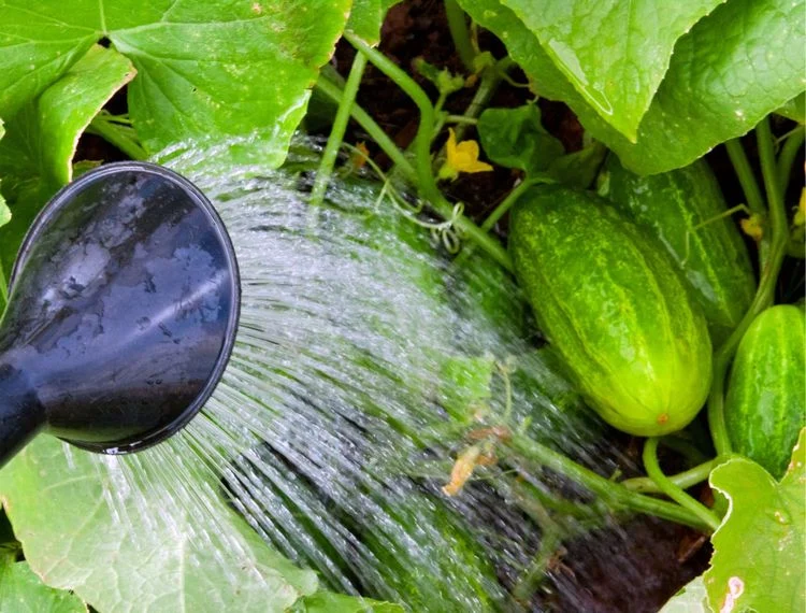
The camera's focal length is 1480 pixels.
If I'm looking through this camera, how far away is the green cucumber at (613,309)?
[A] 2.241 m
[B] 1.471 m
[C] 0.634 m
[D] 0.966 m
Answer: [C] 0.634 m
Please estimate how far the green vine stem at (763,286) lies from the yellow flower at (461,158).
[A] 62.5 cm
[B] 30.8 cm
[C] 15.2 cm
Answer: [C] 15.2 cm
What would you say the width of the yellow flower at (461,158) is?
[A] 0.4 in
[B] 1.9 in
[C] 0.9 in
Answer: [C] 0.9 in
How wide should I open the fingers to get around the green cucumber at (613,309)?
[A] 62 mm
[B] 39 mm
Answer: [A] 62 mm
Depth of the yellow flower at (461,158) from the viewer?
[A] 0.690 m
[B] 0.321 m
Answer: [A] 0.690 m
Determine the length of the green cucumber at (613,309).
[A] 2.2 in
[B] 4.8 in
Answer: [B] 4.8 in
